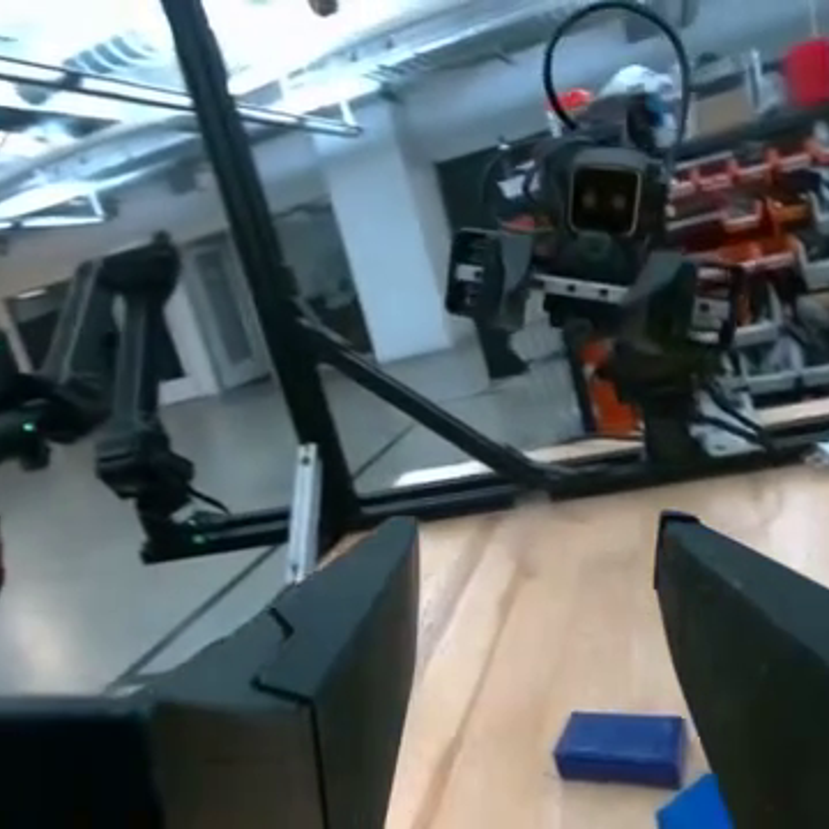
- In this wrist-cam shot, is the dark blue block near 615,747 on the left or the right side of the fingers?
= right
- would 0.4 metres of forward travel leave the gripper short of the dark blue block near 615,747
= no
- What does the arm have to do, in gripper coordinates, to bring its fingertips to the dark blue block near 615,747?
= right 0.064 metres; down 0.222 metres; forward 0.189 metres
